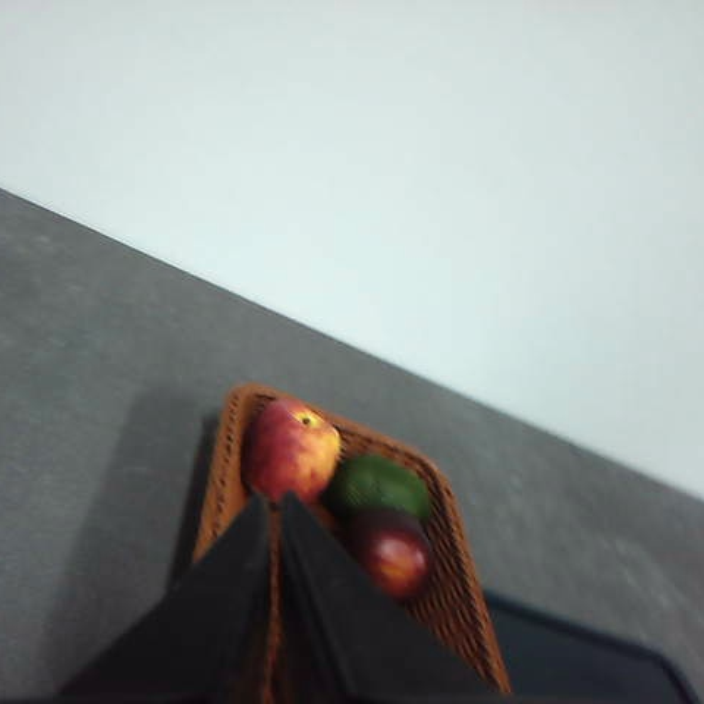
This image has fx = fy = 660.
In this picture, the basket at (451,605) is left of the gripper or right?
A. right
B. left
A. right
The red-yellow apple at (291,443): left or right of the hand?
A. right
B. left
A. right
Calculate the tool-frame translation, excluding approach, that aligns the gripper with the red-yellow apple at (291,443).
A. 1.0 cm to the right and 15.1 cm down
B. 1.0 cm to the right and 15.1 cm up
A. 1.0 cm to the right and 15.1 cm down
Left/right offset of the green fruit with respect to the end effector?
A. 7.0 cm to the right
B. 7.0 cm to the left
A. 7.0 cm to the right
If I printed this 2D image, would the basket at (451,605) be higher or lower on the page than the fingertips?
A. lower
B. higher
A. lower
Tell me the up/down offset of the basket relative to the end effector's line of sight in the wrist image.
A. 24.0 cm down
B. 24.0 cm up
A. 24.0 cm down
